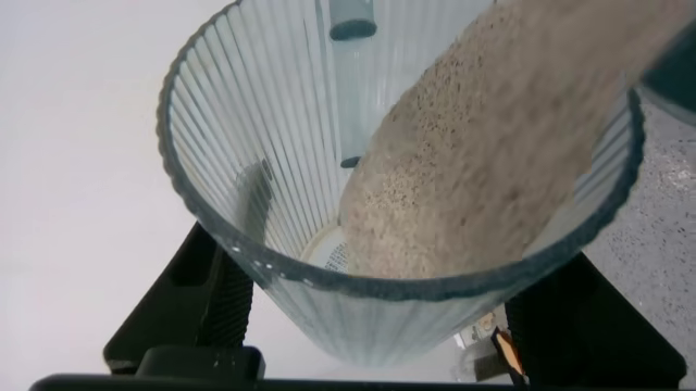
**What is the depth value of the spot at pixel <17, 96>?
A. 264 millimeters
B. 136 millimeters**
A. 264 millimeters

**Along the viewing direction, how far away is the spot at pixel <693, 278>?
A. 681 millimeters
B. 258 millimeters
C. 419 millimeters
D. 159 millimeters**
B. 258 millimeters

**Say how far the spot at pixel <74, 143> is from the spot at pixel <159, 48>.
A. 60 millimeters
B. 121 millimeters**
B. 121 millimeters

